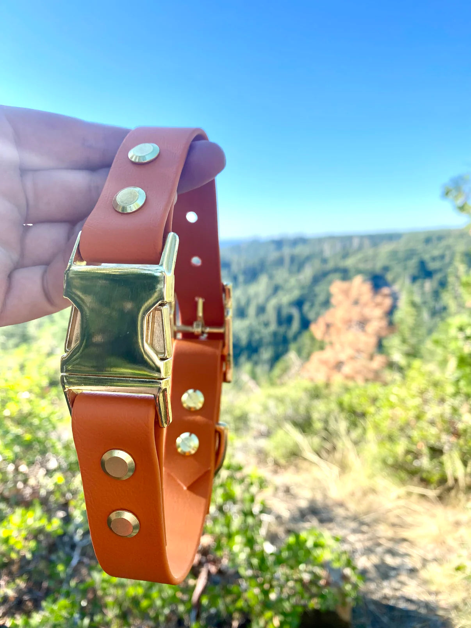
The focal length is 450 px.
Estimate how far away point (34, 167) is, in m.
0.180
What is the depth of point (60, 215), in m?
0.182
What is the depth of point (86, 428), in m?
0.131
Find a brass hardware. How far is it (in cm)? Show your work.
Pixel: (121, 327)
Endpoints: (117, 391), (123, 265)
Span in the image = √((123 - 117)² + (391 - 265)²) = 126 px
Real span ≈ 3.6 cm
Distance from the camera = focal length × real span / span in the image = 450 × 3.6 / 126 = 12.9 cm
